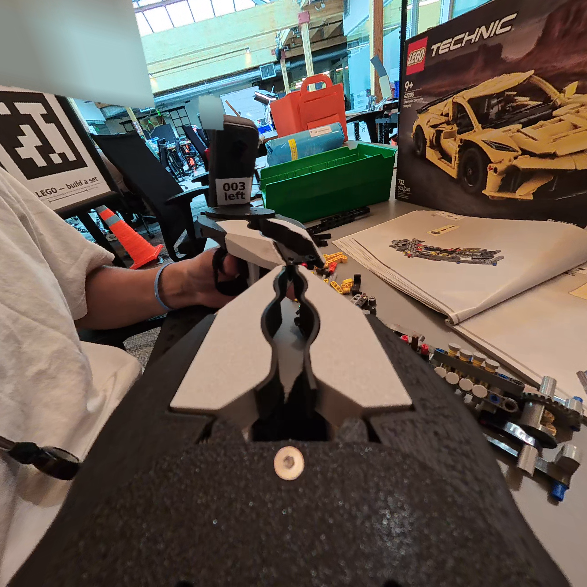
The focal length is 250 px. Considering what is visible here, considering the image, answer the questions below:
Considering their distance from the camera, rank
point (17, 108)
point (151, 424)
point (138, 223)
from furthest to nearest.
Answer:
point (138, 223)
point (17, 108)
point (151, 424)

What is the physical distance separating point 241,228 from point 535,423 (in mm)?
238

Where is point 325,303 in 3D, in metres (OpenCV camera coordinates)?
(0.013, 0.004, 0.101)

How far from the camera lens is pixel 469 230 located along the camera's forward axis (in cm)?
37.2

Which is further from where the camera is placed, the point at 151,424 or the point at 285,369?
the point at 285,369

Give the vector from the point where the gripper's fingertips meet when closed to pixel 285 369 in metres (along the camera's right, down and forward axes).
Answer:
(-0.008, 0.094, 0.102)

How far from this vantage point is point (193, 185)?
3.945 meters

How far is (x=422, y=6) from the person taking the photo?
480.5 cm

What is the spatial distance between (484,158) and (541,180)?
81 mm

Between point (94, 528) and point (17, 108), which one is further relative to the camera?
point (17, 108)

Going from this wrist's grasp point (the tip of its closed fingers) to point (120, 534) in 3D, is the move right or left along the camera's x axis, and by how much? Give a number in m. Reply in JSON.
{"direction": "left", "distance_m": 0.028}

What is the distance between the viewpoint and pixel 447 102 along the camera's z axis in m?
0.384

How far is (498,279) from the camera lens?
26.5cm

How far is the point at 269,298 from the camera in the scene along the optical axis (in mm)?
104

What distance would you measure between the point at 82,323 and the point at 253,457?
0.471m

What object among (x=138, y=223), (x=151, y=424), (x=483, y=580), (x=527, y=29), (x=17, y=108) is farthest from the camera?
(x=138, y=223)

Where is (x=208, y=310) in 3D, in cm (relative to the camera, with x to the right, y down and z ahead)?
(-11.5, 2.3, 33.5)

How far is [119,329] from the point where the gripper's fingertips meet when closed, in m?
0.398

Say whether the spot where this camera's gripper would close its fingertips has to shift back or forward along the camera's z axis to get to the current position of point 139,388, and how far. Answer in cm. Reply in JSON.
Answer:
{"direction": "back", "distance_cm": 8.4}

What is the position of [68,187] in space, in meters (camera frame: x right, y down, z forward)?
(-0.538, -0.253, 0.587)

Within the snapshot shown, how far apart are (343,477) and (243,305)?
6.8cm

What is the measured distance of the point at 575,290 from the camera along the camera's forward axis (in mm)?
248

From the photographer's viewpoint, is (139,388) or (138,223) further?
(138,223)

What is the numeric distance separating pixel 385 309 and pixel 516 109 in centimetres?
30.8

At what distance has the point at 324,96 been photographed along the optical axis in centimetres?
122.0

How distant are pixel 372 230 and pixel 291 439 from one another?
1.251 ft

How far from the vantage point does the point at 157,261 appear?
2471 millimetres
